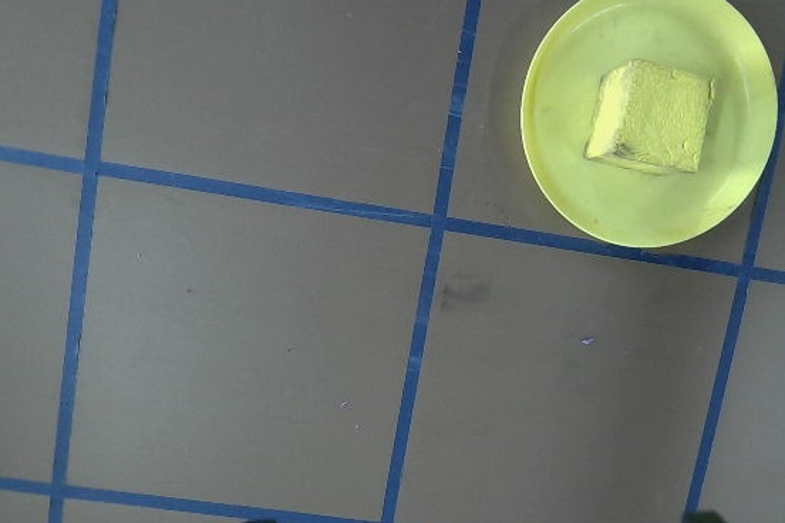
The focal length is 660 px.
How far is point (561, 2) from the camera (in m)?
0.465
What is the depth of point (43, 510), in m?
0.489
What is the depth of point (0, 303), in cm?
46.6
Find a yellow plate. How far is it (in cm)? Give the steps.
Location: (670, 22)
Edges: (521, 112), (775, 112)
Span in pixels = 775 - 521 = 254 px
Real span ≈ 18.5 cm
Depth = focal length × real span / span in pixels = 660 × 18.5 / 254 = 48.1 cm
